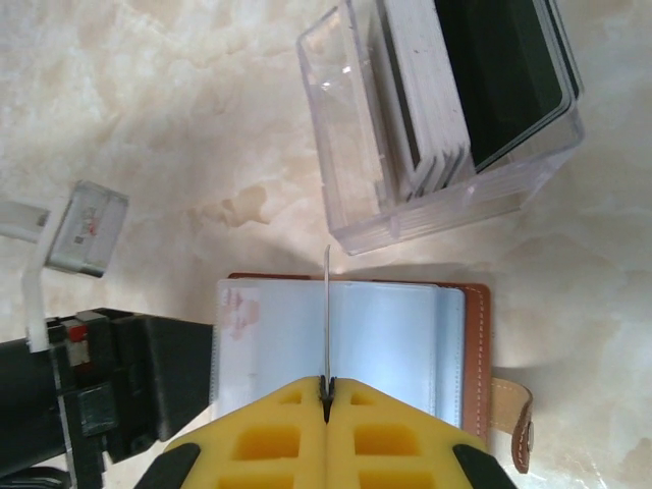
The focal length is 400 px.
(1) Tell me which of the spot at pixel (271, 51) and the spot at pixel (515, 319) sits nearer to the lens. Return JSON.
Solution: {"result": "spot at pixel (515, 319)"}
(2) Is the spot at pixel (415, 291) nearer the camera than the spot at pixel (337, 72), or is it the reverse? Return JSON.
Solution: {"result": "spot at pixel (415, 291)"}
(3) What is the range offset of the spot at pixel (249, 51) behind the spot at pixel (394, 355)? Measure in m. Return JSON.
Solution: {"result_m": 0.088}
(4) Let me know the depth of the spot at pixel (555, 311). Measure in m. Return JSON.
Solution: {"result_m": 0.171}
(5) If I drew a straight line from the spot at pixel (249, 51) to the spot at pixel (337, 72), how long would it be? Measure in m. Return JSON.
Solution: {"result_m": 0.080}
